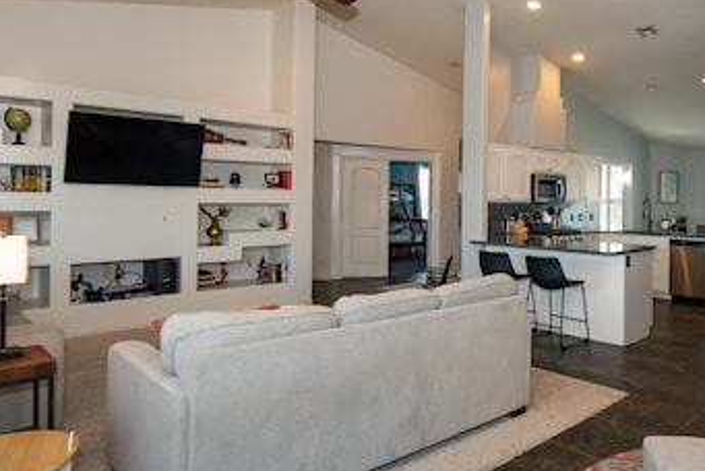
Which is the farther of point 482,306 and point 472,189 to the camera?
point 472,189

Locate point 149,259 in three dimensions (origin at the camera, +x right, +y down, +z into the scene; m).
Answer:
(-2.03, 0.22, 6.27)

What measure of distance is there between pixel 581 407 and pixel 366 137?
5443 mm

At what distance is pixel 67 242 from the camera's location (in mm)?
5798

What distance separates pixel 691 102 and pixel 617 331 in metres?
4.97

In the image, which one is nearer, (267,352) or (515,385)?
(267,352)

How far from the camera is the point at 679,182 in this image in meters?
11.1

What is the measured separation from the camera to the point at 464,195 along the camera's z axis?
614cm

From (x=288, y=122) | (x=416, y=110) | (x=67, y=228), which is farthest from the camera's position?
(x=416, y=110)

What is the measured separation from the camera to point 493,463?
115 inches

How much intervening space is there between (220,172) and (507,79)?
3754 millimetres

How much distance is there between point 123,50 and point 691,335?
6553 mm

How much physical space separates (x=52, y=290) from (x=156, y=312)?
0.99 metres

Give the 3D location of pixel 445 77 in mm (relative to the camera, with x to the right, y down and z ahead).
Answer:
(1498, -2502, 8731)

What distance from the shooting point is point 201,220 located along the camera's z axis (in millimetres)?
6800

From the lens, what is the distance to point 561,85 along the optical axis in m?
8.02

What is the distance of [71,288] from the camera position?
19.6ft

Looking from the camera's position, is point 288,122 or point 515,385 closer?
point 515,385

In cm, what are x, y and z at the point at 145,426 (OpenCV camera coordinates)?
(-80, 75, 248)

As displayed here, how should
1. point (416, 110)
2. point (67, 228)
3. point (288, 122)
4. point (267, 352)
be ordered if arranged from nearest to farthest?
point (267, 352) < point (67, 228) < point (288, 122) < point (416, 110)

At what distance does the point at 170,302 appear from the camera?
21.1 feet

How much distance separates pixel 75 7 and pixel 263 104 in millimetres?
2139

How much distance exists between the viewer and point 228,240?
268 inches
